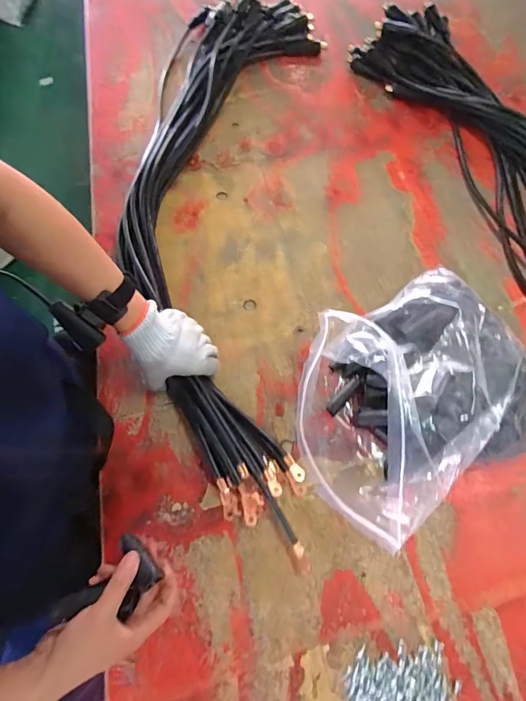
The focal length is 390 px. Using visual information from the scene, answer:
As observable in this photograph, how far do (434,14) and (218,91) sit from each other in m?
0.543

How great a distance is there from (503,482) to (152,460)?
1.541 feet

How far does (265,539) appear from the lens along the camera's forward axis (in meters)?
0.507

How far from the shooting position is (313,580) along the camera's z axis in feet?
1.604

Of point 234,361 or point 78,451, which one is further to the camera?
point 234,361

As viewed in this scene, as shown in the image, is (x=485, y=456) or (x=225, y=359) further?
(x=225, y=359)

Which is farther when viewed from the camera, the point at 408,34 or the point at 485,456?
the point at 408,34

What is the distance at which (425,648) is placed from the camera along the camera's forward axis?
1.477ft

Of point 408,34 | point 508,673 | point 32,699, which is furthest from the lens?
point 408,34

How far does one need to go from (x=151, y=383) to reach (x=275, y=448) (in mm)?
190

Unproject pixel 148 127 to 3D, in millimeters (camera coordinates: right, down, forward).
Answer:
(-244, -478, 819)

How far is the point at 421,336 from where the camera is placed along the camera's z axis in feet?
1.690

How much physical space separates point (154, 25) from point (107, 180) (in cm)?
55.0

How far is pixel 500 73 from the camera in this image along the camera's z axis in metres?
0.792

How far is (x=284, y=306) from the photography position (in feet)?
2.072

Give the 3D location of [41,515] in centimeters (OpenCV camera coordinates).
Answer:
(-23.6, 17.5, 44.7)

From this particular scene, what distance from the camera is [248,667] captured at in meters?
0.464

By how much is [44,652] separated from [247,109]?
3.027ft

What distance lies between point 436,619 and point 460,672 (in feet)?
0.169

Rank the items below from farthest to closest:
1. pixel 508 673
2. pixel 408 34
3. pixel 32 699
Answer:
pixel 408 34 > pixel 508 673 > pixel 32 699

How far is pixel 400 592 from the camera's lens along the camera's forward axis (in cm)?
47.1

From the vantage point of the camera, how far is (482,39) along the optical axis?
85.3cm

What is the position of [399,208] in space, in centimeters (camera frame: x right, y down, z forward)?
(25.2, -26.4, 69.5)
